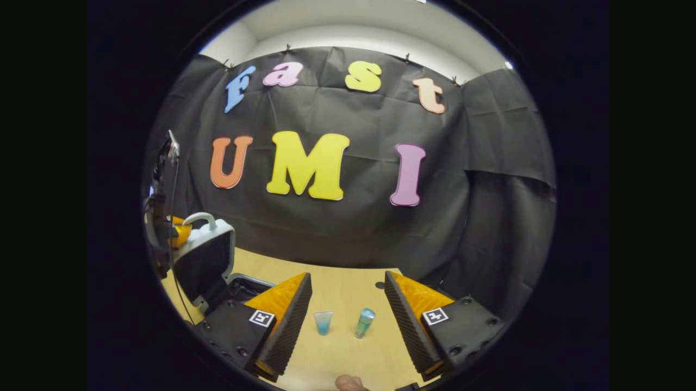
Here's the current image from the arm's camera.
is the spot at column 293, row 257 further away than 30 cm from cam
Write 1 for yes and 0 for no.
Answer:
1
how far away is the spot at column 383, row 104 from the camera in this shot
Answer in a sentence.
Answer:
It's about 75 cm away.
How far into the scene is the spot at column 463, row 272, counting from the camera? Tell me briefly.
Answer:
79 cm, roughly.
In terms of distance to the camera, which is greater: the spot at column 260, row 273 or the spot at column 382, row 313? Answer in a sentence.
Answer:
The spot at column 260, row 273 is further.
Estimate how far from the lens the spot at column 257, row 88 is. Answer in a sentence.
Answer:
I'd say 70 cm.
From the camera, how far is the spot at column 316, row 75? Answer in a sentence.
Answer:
I'd say 70 cm.
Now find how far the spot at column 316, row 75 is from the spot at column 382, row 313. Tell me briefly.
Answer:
130 cm
